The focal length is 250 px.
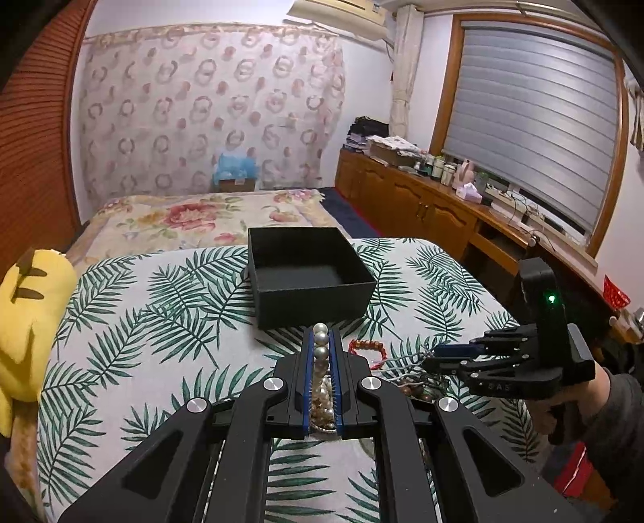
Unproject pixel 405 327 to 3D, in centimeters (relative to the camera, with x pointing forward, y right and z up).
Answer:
(29.7, 10.5, -6.8)

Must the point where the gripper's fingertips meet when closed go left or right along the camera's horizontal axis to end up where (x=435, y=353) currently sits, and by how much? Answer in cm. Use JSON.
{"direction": "right", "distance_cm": 12.8}

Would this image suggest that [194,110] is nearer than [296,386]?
No

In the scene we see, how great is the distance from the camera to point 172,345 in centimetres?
21.3

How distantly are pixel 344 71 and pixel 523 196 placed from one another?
1.81m

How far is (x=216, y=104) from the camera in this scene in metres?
1.50

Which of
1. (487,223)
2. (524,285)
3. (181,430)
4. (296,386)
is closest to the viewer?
(181,430)

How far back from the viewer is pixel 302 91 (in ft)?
5.54

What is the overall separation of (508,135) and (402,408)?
1.96m

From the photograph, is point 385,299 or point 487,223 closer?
point 385,299

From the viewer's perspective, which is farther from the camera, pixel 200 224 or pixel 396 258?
pixel 200 224

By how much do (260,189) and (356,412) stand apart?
224.8 centimetres

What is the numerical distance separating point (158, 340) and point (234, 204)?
1.14m

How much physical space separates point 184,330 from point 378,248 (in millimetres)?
349

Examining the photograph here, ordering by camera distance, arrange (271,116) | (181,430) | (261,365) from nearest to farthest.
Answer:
1. (181,430)
2. (261,365)
3. (271,116)

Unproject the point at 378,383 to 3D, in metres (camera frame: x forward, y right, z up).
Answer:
(0.076, 0.019, -0.036)

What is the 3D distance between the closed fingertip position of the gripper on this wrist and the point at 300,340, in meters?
0.13

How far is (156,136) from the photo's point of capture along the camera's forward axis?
140.1 centimetres

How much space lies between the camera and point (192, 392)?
7.12 inches

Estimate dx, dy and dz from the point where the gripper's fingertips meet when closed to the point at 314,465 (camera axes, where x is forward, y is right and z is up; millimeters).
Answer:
(22, -6, -116)

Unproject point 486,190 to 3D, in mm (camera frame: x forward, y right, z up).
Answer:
(1389, 1151, 584)

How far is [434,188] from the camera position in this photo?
4.628 ft

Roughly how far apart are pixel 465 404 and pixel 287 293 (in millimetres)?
227

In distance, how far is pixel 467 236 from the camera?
121.9 centimetres

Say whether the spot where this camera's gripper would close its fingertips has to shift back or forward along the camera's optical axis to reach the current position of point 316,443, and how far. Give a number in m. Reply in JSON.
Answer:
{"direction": "forward", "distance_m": 0.038}

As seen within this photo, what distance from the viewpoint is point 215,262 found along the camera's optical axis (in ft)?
1.09

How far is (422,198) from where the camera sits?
4.851ft
